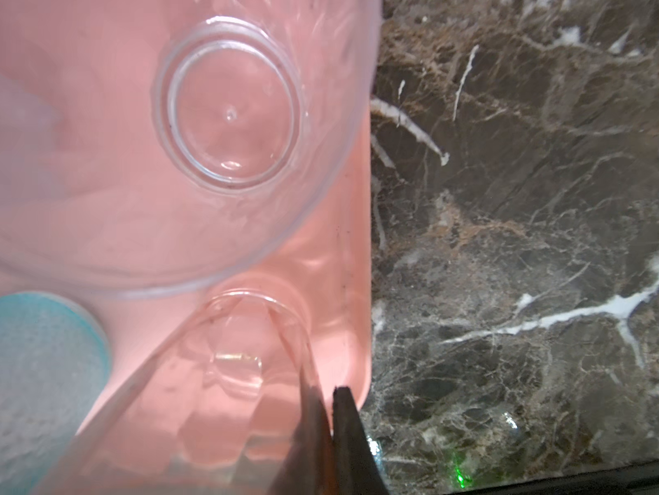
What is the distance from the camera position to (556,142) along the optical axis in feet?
0.414

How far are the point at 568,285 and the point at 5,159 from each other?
256mm

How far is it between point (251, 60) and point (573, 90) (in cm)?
13.8

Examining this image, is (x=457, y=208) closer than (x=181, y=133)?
No

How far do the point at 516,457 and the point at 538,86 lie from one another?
193 millimetres

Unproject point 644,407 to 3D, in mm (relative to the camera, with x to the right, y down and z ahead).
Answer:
(191, 91, 170)

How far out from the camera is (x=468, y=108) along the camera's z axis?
0.119m

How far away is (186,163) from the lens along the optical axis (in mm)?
111

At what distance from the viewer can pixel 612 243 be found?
141 millimetres

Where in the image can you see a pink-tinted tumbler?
[232,364]

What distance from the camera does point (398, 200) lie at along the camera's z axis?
126mm

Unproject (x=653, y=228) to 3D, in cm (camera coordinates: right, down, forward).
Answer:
(16.4, -0.9, 14.1)

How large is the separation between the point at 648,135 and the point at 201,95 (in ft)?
0.654

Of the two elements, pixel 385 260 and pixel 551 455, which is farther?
pixel 551 455

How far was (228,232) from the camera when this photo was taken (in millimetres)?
119

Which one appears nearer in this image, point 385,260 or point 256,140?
point 256,140

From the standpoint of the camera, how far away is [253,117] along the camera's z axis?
109 millimetres

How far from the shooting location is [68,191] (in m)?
0.109
